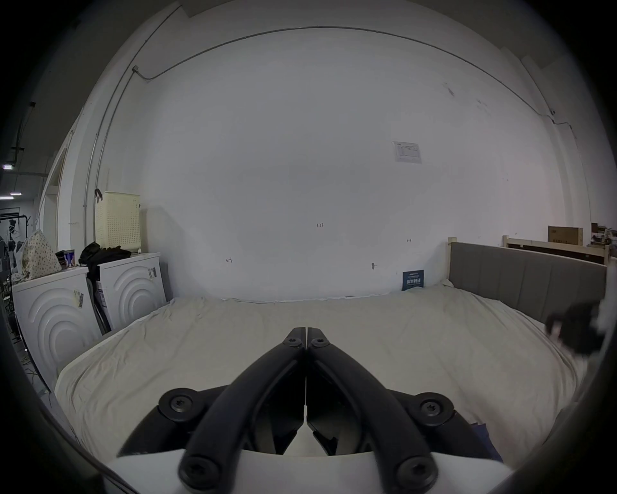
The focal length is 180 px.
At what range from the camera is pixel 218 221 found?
3.862 feet

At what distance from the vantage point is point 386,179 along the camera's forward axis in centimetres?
111.4

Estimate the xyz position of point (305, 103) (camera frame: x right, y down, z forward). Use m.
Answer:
(-0.027, -1.061, 1.072)

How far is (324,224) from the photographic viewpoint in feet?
3.786

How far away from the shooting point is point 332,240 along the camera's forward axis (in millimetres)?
1162

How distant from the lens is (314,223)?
1156 millimetres

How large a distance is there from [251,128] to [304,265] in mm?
1057

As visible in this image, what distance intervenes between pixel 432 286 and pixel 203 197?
1.762 meters

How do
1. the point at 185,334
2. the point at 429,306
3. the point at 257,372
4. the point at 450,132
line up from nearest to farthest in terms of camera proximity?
the point at 257,372
the point at 185,334
the point at 429,306
the point at 450,132

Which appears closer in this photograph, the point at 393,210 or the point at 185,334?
the point at 185,334

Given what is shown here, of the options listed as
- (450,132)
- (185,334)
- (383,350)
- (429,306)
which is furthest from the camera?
(450,132)

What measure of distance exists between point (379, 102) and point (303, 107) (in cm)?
59.3

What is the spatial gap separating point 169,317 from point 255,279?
2.013 ft

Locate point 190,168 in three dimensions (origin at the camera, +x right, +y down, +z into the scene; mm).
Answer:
(-924, -619, 1149)

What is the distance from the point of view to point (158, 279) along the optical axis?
1.079 meters

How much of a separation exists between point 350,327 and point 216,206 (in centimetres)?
113.5

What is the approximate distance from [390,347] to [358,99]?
1.566 meters

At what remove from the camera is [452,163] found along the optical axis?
1.070m

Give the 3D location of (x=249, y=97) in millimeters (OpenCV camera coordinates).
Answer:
(-468, -1189, 1074)

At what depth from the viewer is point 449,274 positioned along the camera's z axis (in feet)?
3.425

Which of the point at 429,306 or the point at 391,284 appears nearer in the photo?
the point at 429,306

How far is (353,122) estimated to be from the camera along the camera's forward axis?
3.542 ft

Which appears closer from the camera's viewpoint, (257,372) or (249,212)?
(257,372)
